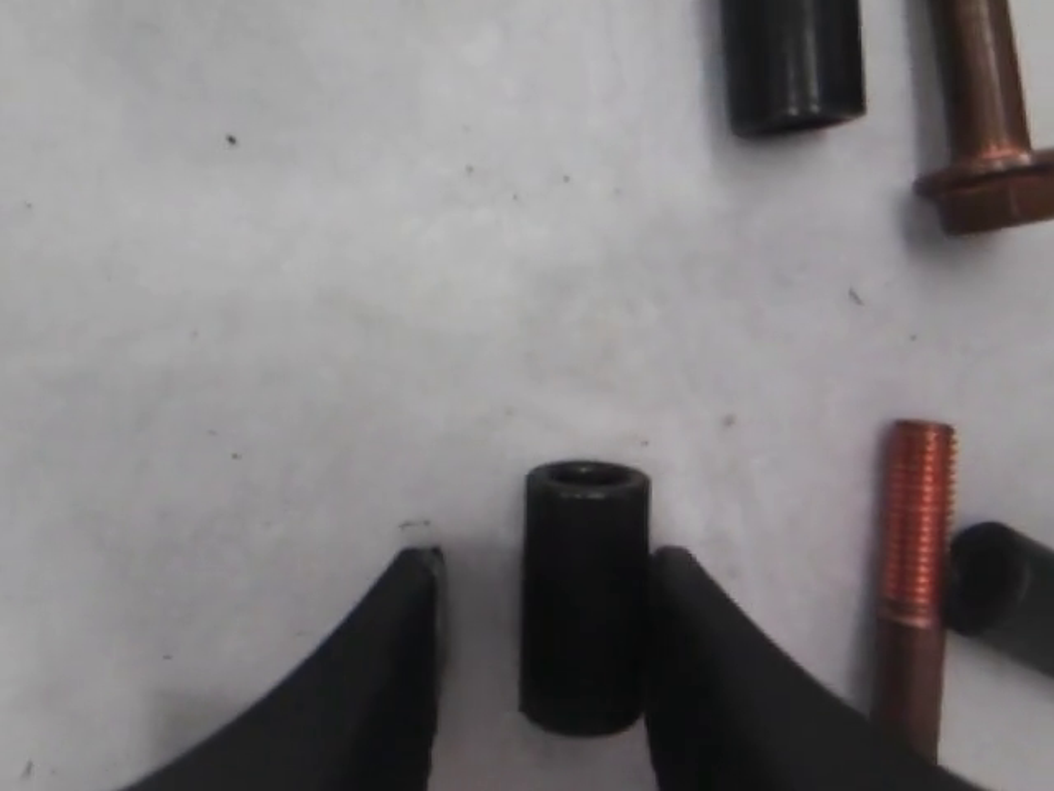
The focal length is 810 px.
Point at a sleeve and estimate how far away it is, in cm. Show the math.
Position in the image: (582, 661)
Edge pixels: (580, 736), (588, 462)
Size in the image = sqrt((588 - 580)^2 + (736 - 462)^2) = 274 px
True size ≈ 3.7 cm
Depth = focal length * true size / size in the image = 810 * 3.7 / 274 = 10.9 cm
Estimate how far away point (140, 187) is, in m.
0.113
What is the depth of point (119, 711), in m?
0.126
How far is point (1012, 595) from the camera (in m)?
0.126
